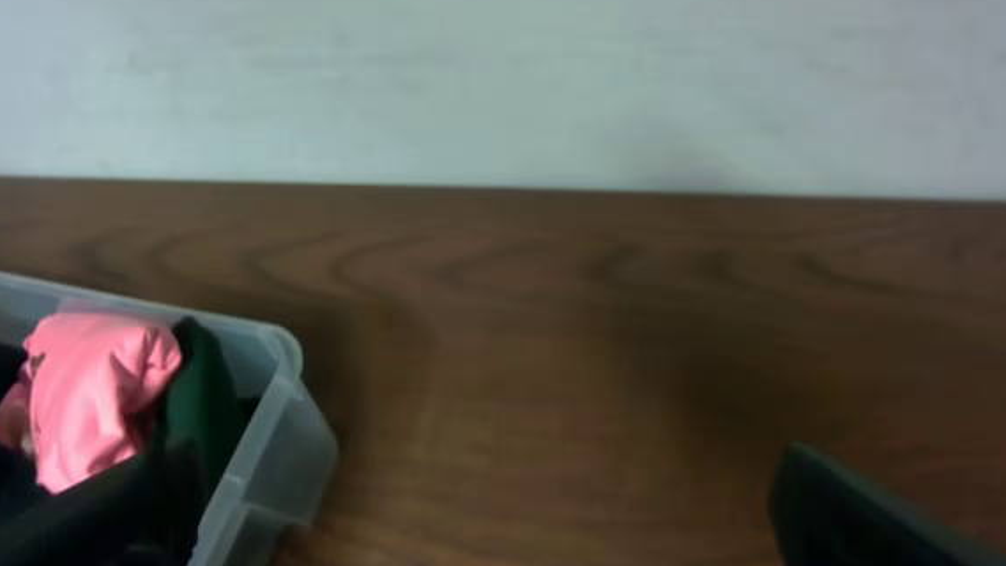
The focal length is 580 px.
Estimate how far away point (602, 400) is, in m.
0.43
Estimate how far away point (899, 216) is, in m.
0.49
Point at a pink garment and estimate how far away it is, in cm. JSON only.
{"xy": [85, 393], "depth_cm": 31.7}
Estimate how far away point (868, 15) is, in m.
0.39
